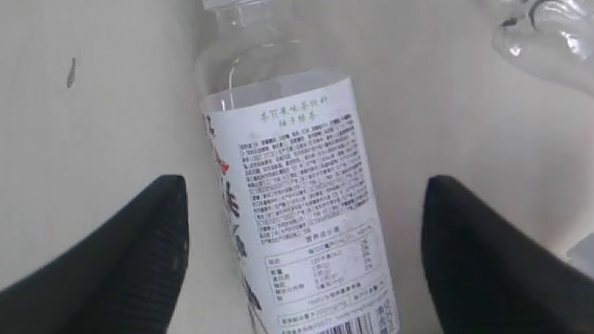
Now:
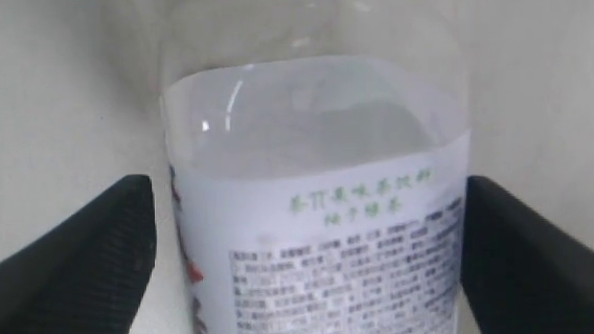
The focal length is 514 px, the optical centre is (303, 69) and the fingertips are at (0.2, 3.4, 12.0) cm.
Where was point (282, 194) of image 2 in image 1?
[257, 112]
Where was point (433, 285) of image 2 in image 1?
[344, 160]
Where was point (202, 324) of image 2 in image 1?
[232, 195]
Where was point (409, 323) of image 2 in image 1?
[336, 182]
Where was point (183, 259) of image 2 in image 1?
[218, 164]
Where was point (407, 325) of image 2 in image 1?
[335, 183]
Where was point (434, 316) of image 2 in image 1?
[350, 180]
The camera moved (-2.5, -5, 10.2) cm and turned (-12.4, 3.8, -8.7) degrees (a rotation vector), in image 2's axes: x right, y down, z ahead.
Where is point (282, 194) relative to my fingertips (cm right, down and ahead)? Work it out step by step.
Same point in image 1: (257, 112)
Lens distortion: small
Corrected for the turn = (257, 112) rotated by (12.4, -3.8, 8.7) degrees = (224, -10)
Parallax in y = -10 - 194 = -204 px
Pixels from centre = -10 - 69 = -79 px
Depth = (focal length × move down - pixels from centre × move ahead) / parallax = (514 × (-5) - (-79) × 10.2) / (-204) = (-2570 - (-805.8)) / (-204) = -1764.2 / (-204) = 8.6 cm
Right of the camera = (x - centre x) × depth / focal length = (282 - 303) × 8.6 / 514 = -0.4 cm
Down from the camera = (y - centre y) × depth / focal length = (194 - 69) × 8.6 / 514 = 2.1 cm
Offset = (right, down, depth) - fingertips = (-0.4, 2.1, 8.6) - (0.2, 3.4, 12.0) = (-0.6, -1.3, -3.4) cm
Is that point where the fingertips would close? no
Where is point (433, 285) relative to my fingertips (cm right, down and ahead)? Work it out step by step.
Same point in image 1: (344, 160)
Lens distortion: small
Corrected for the turn = (344, 160) rotated by (12.4, -3.8, 8.7) degrees = (304, 51)
Parallax in y = 51 - 285 = -234 px
Pixels from centre = 51 - 69 = -18 px
Depth = (focal length × move down - pixels from centre × move ahead) / parallax = (514 × (-5) - (-18) × 10.2) / (-234) = (-2570 - (-183.6)) / (-234) = -2386.4 / (-234) = 10.2 cm
Right of the camera = (x - centre x) × depth / focal length = (433 - 303) × 10.2 / 514 = 2.6 cm
Down from the camera = (y - centre y) × depth / focal length = (285 - 69) × 10.2 / 514 = 4.3 cm
Offset = (right, down, depth) - fingertips = (2.6, 4.3, 10.2) - (0.2, 3.4, 12.0) = (2.4, 0.9, -1.8) cm
Is that point where the fingertips would close? maybe
